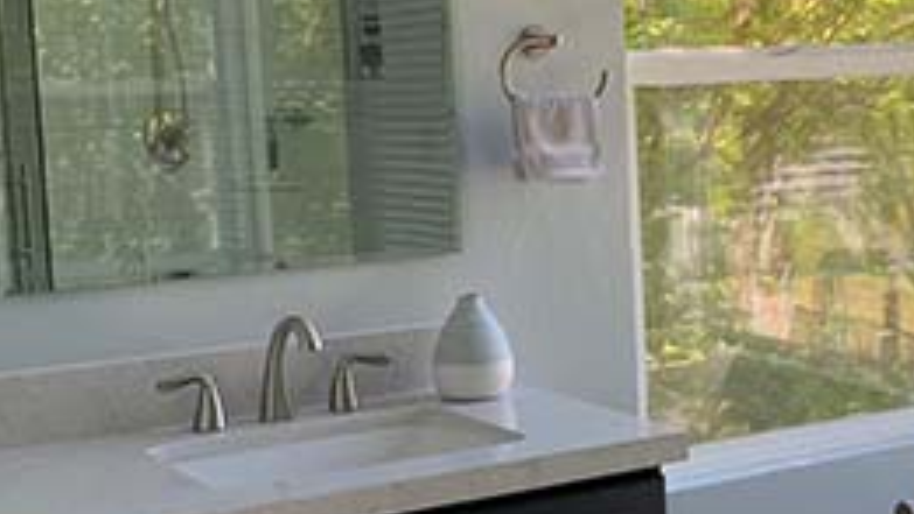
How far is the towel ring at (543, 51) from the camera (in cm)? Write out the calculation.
Edges: (497, 70), (610, 70)
Physical span ≈ 18.7 cm
Span in the image = 610 - 497 = 113 px
Focal length ≈ 1790 px
Distance from the camera = focal length × physical span / span in the image = 1790 × 18.7 / 113 = 296.2 cm
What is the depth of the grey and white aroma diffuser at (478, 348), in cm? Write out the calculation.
Edges: (473, 292), (473, 405)
Physical span ≈ 17.5 cm
Span in the image = 405 - 292 = 113 px
Distance from the camera = focal length × physical span / span in the image = 1790 × 17.5 / 113 = 277.2 cm
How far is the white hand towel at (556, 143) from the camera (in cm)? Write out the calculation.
Edges: (511, 135), (601, 135)
Physical span ≈ 14.8 cm
Span in the image = 601 - 511 = 90 px
Distance from the camera = focal length × physical span / span in the image = 1790 × 14.8 / 90 = 294.4 cm
